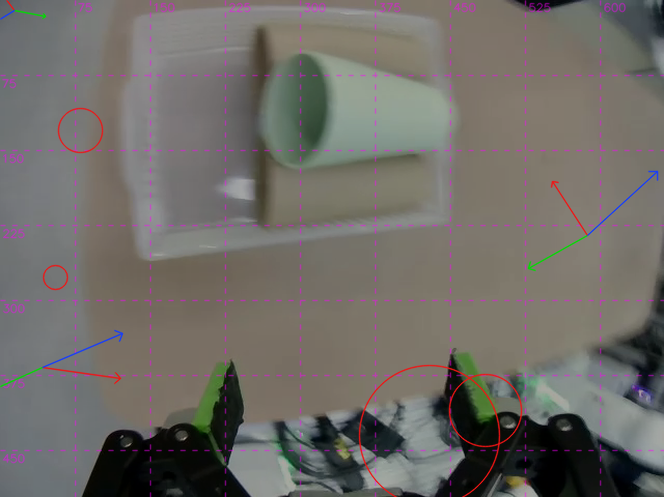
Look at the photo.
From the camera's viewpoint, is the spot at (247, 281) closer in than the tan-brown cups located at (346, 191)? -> Nope
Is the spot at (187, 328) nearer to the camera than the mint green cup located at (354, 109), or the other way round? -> mint green cup located at (354, 109)
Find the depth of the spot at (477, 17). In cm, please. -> 41.5
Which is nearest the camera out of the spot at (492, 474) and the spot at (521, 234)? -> spot at (492, 474)
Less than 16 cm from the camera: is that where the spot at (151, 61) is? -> Nope
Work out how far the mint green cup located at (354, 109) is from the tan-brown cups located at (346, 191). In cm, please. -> 9.6
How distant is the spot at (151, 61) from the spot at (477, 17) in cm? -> 41.4
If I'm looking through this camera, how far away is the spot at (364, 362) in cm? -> 46.0
